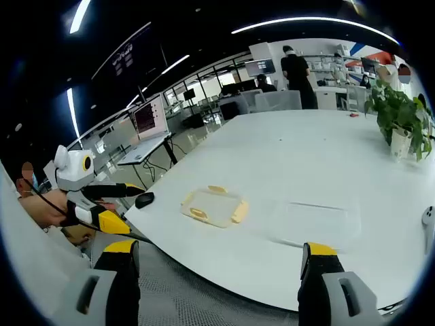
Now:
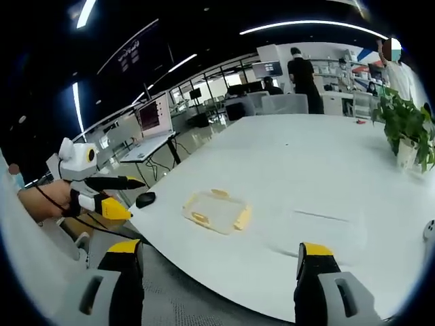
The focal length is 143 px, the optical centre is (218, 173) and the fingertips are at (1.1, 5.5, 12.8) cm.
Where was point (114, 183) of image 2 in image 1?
[113, 189]
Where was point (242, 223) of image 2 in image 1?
[239, 216]
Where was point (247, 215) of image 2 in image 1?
[244, 209]
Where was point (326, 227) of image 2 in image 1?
[322, 217]
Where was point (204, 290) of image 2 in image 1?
[207, 284]
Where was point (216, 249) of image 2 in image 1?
[215, 243]
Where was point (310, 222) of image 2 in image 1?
[307, 213]
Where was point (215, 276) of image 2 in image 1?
[216, 270]
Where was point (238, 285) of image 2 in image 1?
[239, 277]
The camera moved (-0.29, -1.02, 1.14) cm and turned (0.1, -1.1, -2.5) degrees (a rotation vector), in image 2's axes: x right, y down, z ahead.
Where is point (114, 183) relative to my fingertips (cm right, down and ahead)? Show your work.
In image 1: (113, 189)
Lens distortion: too large to triangulate
Depth by eye ~ 24.5 cm
Right of the camera ~ -22.1 cm
Down from the camera ~ 2.0 cm
Offset = (right, down, depth) - fingertips = (-22.1, 2.0, 24.5) - (1.1, 5.5, 12.8) = (-23.2, -3.5, 11.7) cm
Between the fingers? no
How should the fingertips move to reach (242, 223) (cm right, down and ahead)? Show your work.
In image 1: (239, 216)
Lens distortion: small
With the camera's turn undone = (239, 216) rotated by (-0.1, 1.1, 2.5) degrees = (240, 217)
Shift in y = 217 - 223 = -6 px, too small to triangulate
Depth by eye ~ 31.4 cm
Right of the camera ~ 5.6 cm
Down from the camera ~ 11.4 cm
Offset = (right, down, depth) - fingertips = (5.6, 11.4, 31.4) - (1.1, 5.5, 12.8) = (4.5, 5.9, 18.6) cm
Between the fingers? no
